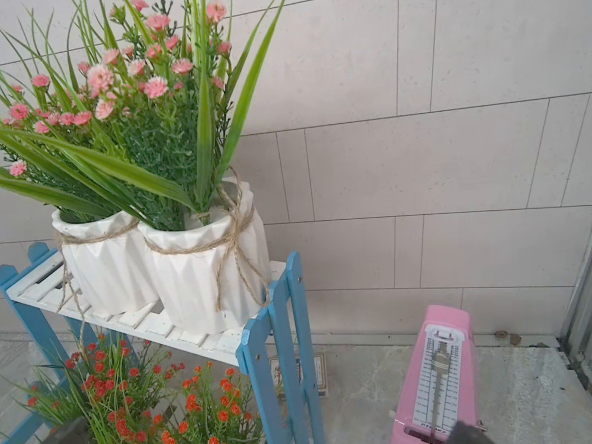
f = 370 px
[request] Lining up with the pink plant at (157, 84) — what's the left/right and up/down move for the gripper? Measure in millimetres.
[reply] 54 mm left / 64 mm up.
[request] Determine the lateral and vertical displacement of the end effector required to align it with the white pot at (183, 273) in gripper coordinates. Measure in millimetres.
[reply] 60 mm left / 56 mm down.
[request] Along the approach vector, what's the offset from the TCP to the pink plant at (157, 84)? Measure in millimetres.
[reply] 123 mm.
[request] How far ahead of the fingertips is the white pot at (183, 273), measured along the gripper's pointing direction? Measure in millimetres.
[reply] 153 mm.
